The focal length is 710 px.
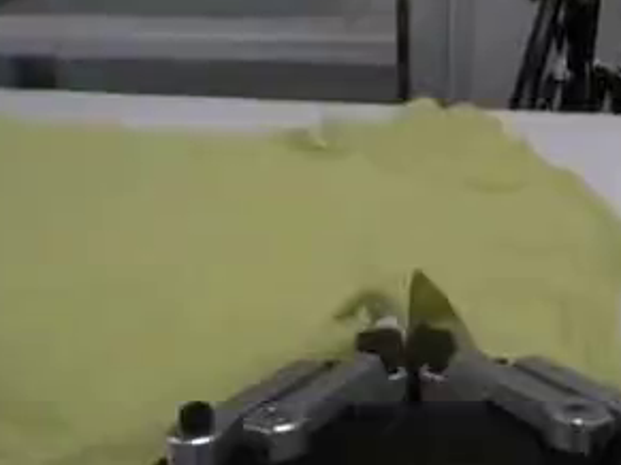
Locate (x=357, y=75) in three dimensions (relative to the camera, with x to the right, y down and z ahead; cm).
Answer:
(10.0, -32.5, 145.1)

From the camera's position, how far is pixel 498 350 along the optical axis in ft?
1.030

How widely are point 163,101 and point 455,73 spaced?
3.266 ft

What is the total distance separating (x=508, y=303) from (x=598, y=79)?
31.44 inches

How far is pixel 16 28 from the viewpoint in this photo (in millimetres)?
1282

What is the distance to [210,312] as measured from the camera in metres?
0.365

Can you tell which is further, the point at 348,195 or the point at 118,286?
the point at 348,195

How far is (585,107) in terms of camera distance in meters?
1.035

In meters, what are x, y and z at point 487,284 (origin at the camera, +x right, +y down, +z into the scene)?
(0.093, 0.027, 0.364)

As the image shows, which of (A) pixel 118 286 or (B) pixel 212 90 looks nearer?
(A) pixel 118 286

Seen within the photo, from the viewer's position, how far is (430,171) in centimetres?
48.7

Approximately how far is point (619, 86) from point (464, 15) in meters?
0.498

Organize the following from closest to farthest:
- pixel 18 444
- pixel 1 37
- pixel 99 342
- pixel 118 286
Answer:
pixel 18 444, pixel 99 342, pixel 118 286, pixel 1 37

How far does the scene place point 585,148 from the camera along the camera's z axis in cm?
50.5

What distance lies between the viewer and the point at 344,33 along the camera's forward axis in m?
1.114

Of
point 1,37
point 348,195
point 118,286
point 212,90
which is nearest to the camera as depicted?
point 118,286

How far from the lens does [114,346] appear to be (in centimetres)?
34.9

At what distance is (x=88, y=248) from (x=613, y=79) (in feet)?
2.987

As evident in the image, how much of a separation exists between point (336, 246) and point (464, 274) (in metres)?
0.078

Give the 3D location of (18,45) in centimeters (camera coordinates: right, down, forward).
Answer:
(-49.0, -31.7, 123.6)

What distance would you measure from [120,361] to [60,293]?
0.075 metres

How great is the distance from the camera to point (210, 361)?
0.332 m

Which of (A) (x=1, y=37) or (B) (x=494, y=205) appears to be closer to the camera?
(B) (x=494, y=205)
